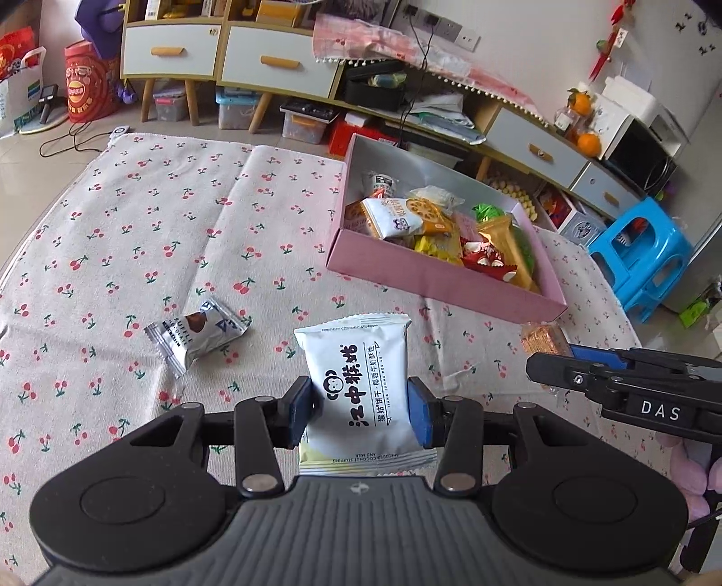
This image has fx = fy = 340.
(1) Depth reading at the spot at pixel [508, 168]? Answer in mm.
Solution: 1330 millimeters
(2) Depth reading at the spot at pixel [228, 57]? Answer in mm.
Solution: 754 millimeters
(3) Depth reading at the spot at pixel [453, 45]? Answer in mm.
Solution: 941 millimeters
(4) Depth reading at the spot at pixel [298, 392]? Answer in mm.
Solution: 122 millimeters
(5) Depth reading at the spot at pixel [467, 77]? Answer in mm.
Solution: 846 millimeters
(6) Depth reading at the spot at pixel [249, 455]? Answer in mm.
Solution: 69 millimeters
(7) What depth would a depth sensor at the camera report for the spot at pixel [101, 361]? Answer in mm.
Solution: 170 millimeters
